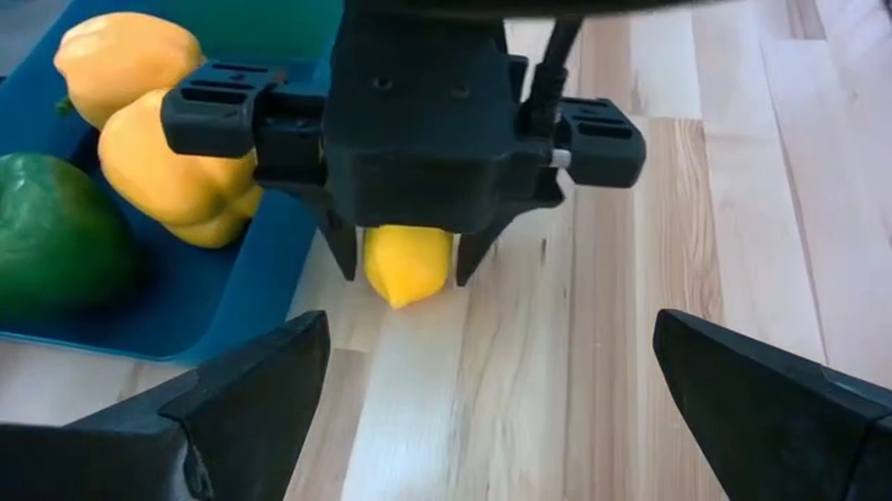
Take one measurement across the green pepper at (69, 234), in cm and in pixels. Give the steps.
Actual size ≈ 7.5 cm
Edge pixels: (69, 164), (69, 313)
Size in the image = 313 - 164 = 149 px
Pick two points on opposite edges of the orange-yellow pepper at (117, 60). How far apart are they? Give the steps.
Actual size ≈ 7.0 cm
Edge pixels: (68, 88), (177, 26)
Size in the image = sqrt((177 - 68)^2 + (88 - 26)^2) = 125 px
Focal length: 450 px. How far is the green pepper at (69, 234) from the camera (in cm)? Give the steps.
Depth = focal length * actual size / size in the image = 450 * 7.5 / 149 = 22.7 cm
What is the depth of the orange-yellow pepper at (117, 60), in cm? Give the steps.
Depth = focal length * actual size / size in the image = 450 * 7.0 / 125 = 25.2 cm
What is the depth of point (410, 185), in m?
0.121
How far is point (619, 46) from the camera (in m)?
0.322
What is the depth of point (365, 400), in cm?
22.4
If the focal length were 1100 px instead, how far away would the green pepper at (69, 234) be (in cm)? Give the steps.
Depth = focal length * actual size / size in the image = 1100 * 7.5 / 149 = 55.4 cm
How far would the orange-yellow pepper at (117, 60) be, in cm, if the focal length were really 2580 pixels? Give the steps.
Depth = focal length * actual size / size in the image = 2580 * 7.0 / 125 = 144.5 cm
